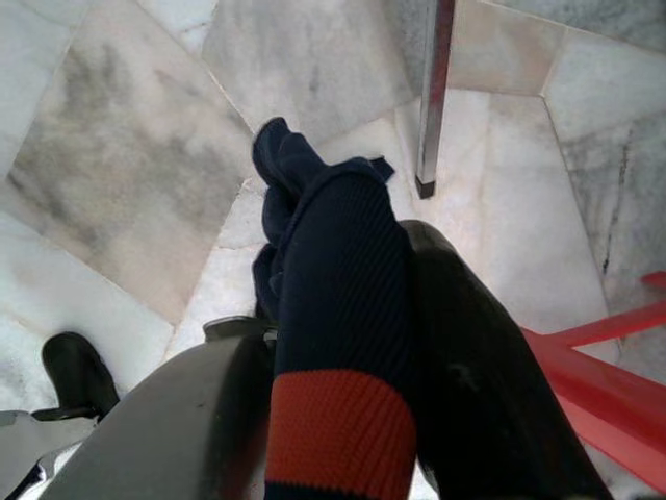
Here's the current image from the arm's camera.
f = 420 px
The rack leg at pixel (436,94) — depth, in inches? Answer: approx. 18.5 inches
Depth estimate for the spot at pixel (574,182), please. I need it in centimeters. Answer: approx. 66.2 centimeters
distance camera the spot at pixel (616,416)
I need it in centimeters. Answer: approx. 39.9 centimeters
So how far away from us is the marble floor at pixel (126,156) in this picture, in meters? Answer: approx. 0.614 meters
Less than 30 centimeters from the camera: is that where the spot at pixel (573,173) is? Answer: no
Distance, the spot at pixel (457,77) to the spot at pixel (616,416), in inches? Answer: approx. 19.5 inches
